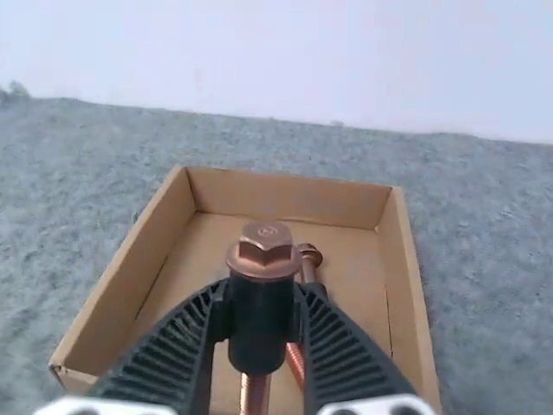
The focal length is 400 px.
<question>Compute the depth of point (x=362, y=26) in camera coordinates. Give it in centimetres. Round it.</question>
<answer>around 34 centimetres</answer>
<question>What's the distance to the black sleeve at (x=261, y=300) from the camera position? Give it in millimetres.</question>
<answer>around 104 millimetres</answer>
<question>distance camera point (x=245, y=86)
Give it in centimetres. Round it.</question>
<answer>around 39 centimetres</answer>
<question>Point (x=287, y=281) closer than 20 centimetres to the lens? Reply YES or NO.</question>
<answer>YES</answer>
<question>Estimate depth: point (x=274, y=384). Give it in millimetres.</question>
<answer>around 191 millimetres</answer>
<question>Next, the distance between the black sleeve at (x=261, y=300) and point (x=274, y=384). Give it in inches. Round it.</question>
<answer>around 4 inches</answer>
